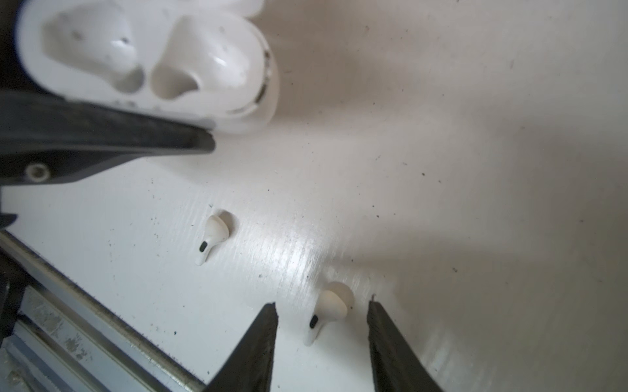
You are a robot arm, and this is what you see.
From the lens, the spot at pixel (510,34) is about 105 mm away.
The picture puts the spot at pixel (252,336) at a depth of 74 mm.
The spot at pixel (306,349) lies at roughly 124 mm from the camera.
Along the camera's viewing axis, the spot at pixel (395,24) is 117 mm out.
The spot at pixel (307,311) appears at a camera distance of 125 mm.
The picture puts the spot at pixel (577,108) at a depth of 98 mm.
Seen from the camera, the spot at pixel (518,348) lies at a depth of 100 mm.
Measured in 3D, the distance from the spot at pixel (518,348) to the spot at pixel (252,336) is 119 mm.
